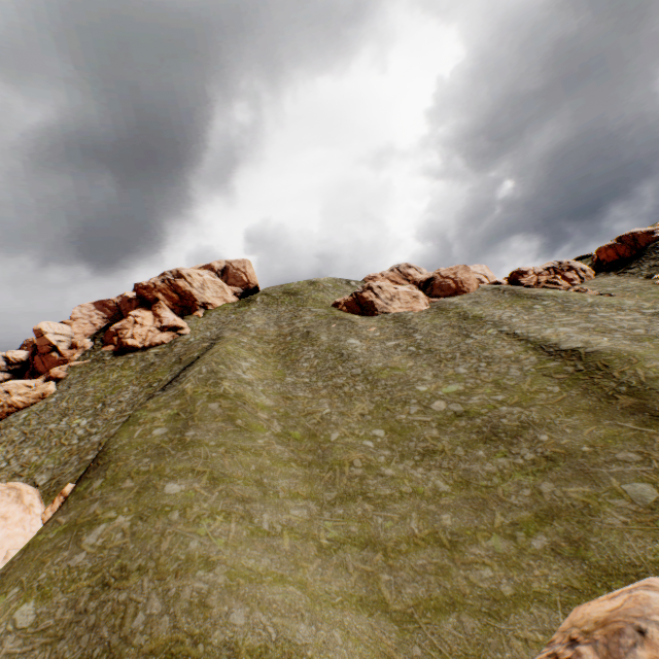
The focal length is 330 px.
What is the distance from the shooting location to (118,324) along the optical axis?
61.2 m

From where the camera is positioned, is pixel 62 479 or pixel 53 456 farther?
pixel 53 456

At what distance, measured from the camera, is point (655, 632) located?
9266 mm

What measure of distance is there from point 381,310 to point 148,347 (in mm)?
40597

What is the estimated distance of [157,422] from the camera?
27078 millimetres

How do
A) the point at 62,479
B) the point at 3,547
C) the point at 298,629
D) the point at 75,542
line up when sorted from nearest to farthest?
the point at 298,629 < the point at 75,542 < the point at 3,547 < the point at 62,479

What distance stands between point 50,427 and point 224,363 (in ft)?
76.6

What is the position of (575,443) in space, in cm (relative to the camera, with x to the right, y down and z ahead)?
(1453, 673, 1950)

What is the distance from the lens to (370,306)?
56.8m

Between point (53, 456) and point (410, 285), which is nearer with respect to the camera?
point (53, 456)

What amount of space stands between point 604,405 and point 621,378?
10.1ft

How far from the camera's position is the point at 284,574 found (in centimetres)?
1430

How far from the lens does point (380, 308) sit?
5575cm

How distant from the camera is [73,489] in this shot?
72.5 ft

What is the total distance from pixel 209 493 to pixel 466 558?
13.7m

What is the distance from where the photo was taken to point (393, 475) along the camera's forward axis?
21.3m

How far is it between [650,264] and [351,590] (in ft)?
199

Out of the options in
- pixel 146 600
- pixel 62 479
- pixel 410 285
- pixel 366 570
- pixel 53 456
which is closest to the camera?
pixel 146 600

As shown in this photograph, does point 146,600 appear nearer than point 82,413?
Yes

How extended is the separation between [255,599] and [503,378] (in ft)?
80.7

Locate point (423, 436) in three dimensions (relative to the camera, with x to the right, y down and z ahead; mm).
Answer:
(6947, 7859, 24297)

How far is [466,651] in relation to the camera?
1167 cm

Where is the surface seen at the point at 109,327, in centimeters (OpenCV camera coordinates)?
(-4358, -31, 6531)
